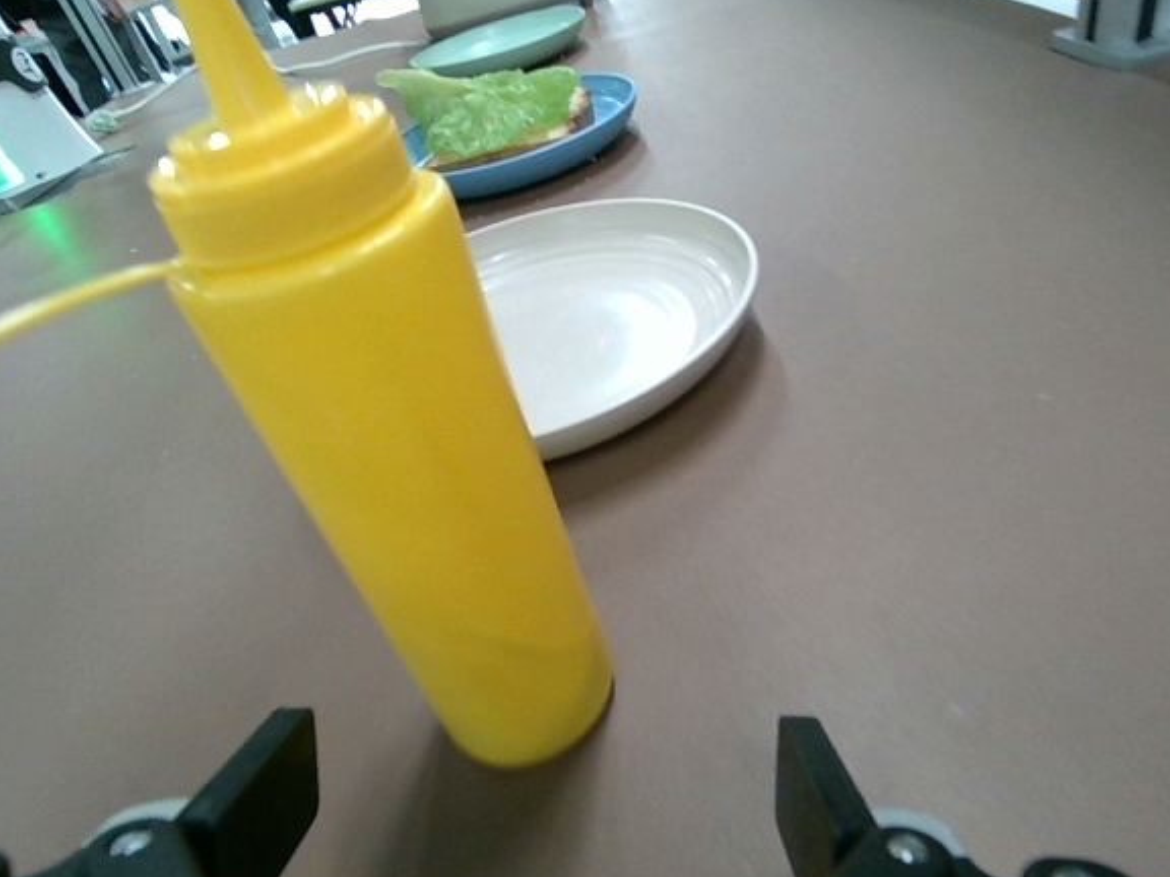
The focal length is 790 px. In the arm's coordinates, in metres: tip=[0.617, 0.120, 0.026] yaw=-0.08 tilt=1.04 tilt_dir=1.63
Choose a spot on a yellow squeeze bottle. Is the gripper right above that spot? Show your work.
Yellow squeeze bottle: at (328, 285)
Where the gripper would land: (593, 804)
Gap right in the image ≈ -0.005 m
Gap up in the image ≈ 0.012 m
Image right, in the arm's axes = (cos(yaw), sin(yaw)) = (cos(-0.08), sin(-0.08)) = (0.997, -0.080)
Image up, in the arm's axes = (-sin(yaw), cos(yaw)) = (0.080, 0.997)
Move = gap right × image right + gap up × image up = -0.005 × (0.997, -0.080) + 0.012 × (0.080, 0.997) = (-0.004, 0.012) m
Target = tip + move = (0.617, 0.120) + (-0.004, 0.012) = (0.613, 0.132) m
Distance to move = √((-0.004)² + 0.012²) = 0.013 m
Lined up (within 0.02 m)? 0.013 < 0.02, so yes
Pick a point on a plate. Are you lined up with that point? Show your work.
Plate: at (616, 299)
Where the gripper would land: (593, 804)
Gap right in the image ≈ 0.014 m
Gap up in the image ≈ 0.232 m
Image right, in the arm's axes = (cos(yaw), sin(yaw)) = (cos(-0.08), sin(-0.08)) = (0.997, -0.080)
Image up, in the arm's axes = (-sin(yaw), cos(yaw)) = (0.080, 0.997)
Move = gap right × image right + gap up × image up = 0.014 × (0.997, -0.080) + 0.232 × (0.080, 0.997) = (0.033, 0.230) m
Target = tip + move = (0.617, 0.120) + (0.033, 0.230) = (0.650, 0.350) m
Distance to move = √(0.033² + 0.230²) = 0.232 m
Lined up (within 0.02 m)? 0.232 ≥ 0.02, so no
